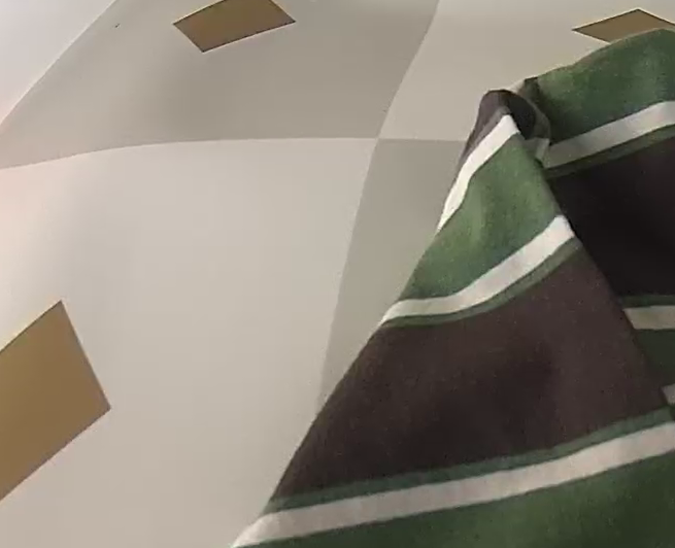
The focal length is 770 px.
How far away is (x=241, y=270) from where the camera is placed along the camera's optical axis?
215mm

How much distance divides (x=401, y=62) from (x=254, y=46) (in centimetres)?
6.3

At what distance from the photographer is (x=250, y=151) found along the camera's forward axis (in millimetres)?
246

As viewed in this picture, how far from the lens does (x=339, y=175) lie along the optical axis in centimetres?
23.0

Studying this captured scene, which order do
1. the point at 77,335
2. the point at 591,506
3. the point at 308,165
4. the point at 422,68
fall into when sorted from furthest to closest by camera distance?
the point at 422,68 → the point at 308,165 → the point at 77,335 → the point at 591,506

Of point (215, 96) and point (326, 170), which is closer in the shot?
point (326, 170)

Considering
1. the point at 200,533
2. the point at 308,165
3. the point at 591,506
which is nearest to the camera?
the point at 591,506

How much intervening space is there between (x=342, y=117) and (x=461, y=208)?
0.072 meters

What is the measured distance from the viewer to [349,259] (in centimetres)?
21.0

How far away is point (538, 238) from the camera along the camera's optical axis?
7.05 inches

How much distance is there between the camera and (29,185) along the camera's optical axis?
0.264 m

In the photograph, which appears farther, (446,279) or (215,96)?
(215,96)

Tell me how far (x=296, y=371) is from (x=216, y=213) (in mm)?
63

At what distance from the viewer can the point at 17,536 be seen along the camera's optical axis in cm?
17.8

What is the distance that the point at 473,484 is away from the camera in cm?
15.8

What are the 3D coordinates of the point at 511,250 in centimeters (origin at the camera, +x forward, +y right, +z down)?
(18.2, 4.2, -0.6)

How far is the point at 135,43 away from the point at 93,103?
4.7 centimetres

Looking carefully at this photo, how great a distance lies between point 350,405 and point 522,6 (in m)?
0.212

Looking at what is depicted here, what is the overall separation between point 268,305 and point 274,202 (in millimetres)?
37

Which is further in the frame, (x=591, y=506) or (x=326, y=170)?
(x=326, y=170)

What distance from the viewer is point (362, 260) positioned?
209mm

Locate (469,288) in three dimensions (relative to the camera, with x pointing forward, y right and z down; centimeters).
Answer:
(18.3, 3.1, 0.3)

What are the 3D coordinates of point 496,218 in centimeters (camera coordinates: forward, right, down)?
(18.8, 3.9, -1.4)
